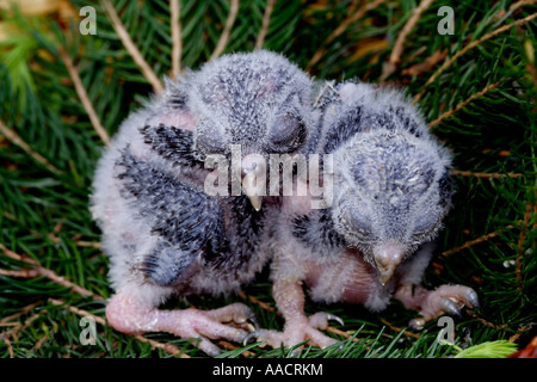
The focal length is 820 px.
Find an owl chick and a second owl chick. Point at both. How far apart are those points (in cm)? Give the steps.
Owl chick: pixel (179, 202), depth ≈ 28.8 cm
Second owl chick: pixel (364, 216), depth ≈ 26.7 cm
Difference across the image ≈ 6.2 cm
Depth difference = 28.8 − 26.7 = 2.1 cm
Distance = √(difference across the image² + depth difference²) = √(6.2² + 2.1²) = 6.5 cm
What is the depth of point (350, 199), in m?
0.270
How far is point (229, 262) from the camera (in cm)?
30.0
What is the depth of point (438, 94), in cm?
30.9
